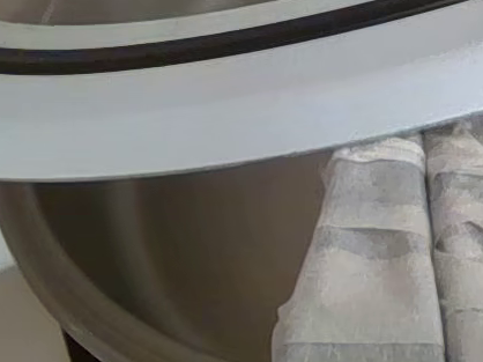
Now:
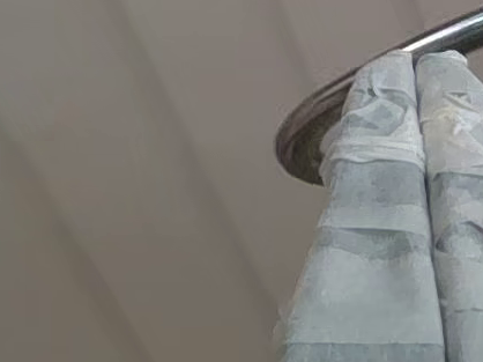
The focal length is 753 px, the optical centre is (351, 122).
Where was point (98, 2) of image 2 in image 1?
out of view
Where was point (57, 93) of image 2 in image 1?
out of view
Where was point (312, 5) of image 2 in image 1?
out of view
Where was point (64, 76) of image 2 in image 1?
out of view
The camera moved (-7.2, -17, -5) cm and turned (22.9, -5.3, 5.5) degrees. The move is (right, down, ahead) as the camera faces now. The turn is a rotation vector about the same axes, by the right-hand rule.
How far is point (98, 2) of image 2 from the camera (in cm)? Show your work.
Match in image 1: out of view, so can't triangulate
Depth by eye ≈ 32.8 cm
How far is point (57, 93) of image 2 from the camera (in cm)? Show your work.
Match in image 1: out of view, so can't triangulate
Depth by eye ≈ 33.3 cm
